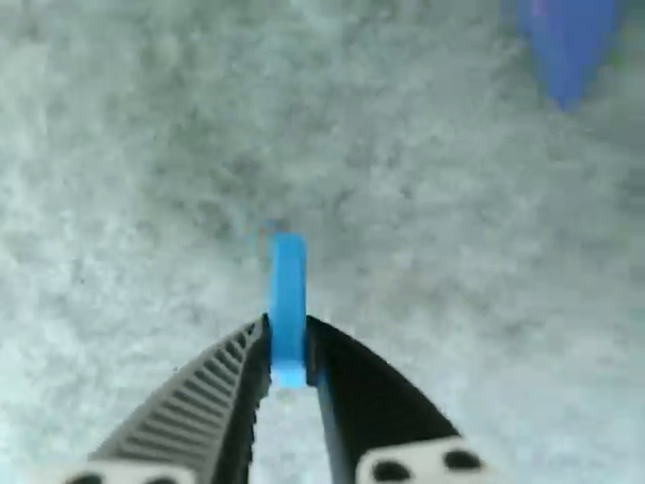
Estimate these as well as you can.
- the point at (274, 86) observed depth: 0.11 m
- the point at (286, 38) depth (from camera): 0.10 m
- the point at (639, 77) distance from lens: 0.10 m
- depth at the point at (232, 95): 0.11 m
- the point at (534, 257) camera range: 0.12 m
